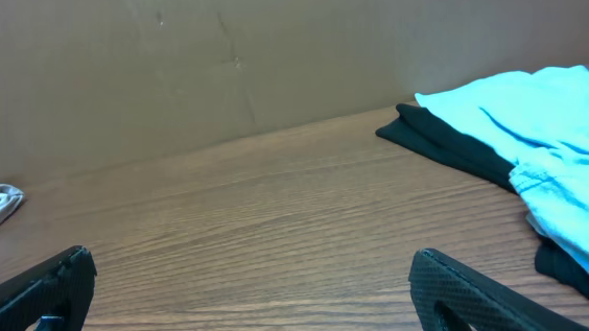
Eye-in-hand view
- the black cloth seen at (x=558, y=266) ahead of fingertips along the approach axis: 4.8 inches
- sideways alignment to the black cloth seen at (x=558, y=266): 9.1 inches right
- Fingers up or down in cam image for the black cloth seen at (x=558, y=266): Down
